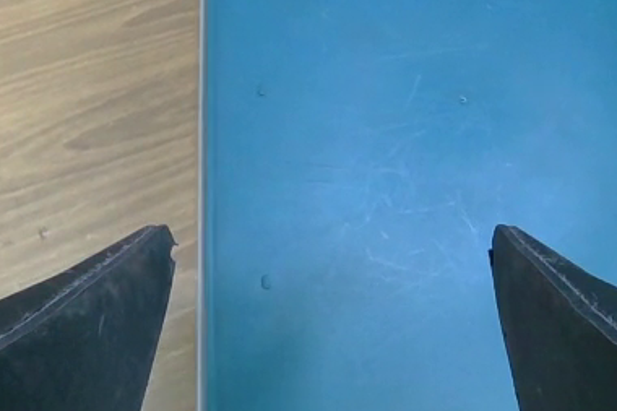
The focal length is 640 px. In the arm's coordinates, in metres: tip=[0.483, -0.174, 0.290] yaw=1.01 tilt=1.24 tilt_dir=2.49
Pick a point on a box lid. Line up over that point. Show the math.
Box lid: at (416, 88)
Spot straight below the gripper: (270, 301)
Offset right in the picture ≈ 0.061 m
Offset up in the picture ≈ 0.096 m
Picture right, in the arm's axes = (cos(yaw), sin(yaw)) = (cos(1.01), sin(1.01)) = (0.532, 0.847)
Picture up, in the arm's axes = (-sin(yaw), cos(yaw)) = (-0.847, 0.532)
Move = offset right · picture right + offset up · picture up = 0.061 · (0.532, 0.847) + 0.096 · (-0.847, 0.532) = (-0.049, 0.103) m
New position = tip + move = (0.483, -0.174) + (-0.049, 0.103) = (0.434, -0.071) m
Length of the move = √((-0.049)² + 0.103²) = 0.114 m
Lined up to begin with (within 0.02 m)? 0.114 ≥ 0.02, so no
